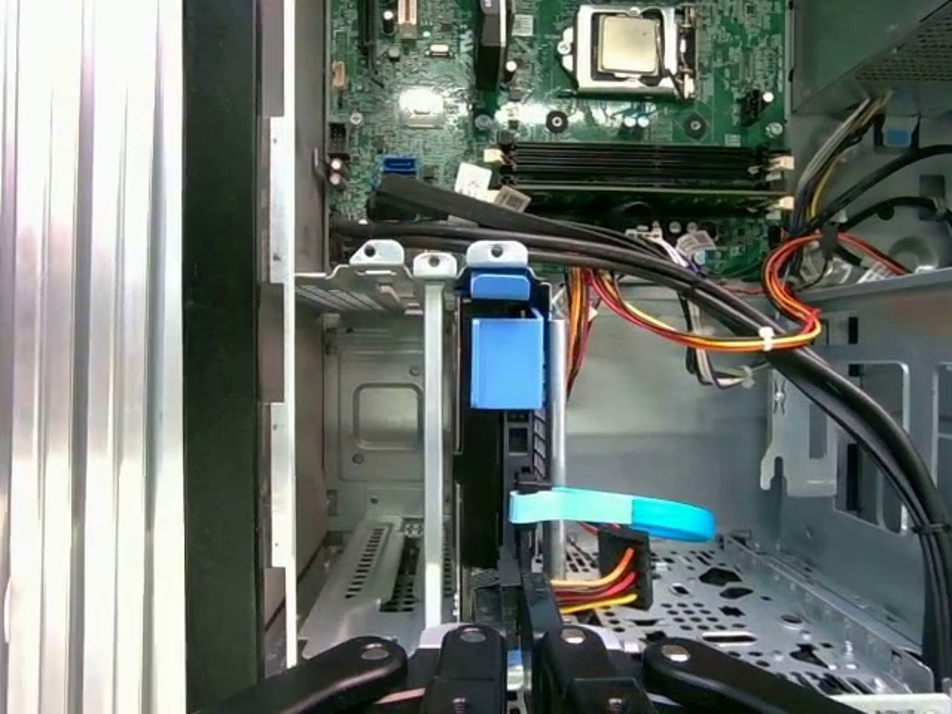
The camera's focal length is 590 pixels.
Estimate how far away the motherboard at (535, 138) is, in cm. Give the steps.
Physical span ≈ 24.3 cm
Edges: (329, 138), (784, 138)
Span in the image = 784 - 329 = 455 px
Depth = focal length × physical span / span in the image = 590 × 24.3 / 455 = 31.5 cm
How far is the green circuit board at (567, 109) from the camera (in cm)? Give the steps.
Physical span ≈ 24.5 cm
Edges: (330, 109), (784, 109)
Span in the image = 784 - 330 = 454 px
Depth = focal length × physical span / span in the image = 590 × 24.5 / 454 = 31.8 cm
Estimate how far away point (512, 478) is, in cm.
17.5
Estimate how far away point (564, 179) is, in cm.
30.3
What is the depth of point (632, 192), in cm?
28.1
